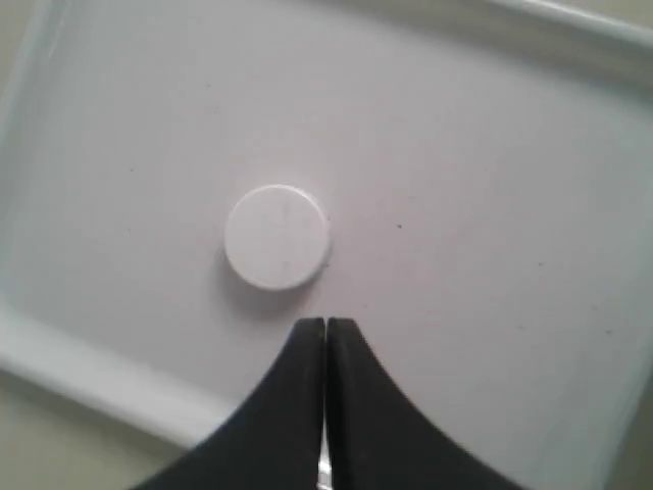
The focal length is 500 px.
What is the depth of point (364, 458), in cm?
6.5
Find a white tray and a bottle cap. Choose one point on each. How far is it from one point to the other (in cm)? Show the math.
White tray: at (490, 153), depth ≈ 19.3 cm
Bottle cap: at (277, 235), depth ≈ 19.7 cm
Gap across the image ≈ 8.8 cm
Depth gap = 19.7 − 19.3 = 0.4 cm
Distance = √(gap across the image² + depth gap²) = √(8.8² + 0.4²) = 8.8 cm
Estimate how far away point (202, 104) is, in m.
0.205
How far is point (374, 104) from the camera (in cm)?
19.8
